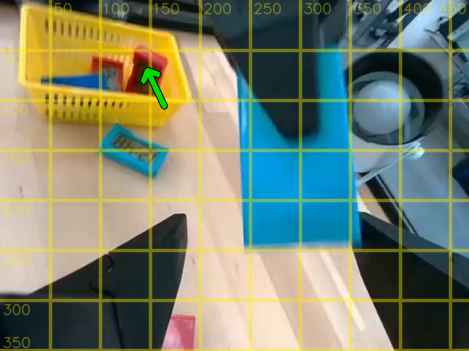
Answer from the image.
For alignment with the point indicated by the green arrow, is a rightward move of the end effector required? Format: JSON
{"result": false}
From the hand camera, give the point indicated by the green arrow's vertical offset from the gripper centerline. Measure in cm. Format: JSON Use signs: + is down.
{"down_cm": -4.0}
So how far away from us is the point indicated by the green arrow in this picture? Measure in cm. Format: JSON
{"result_cm": 35.1}
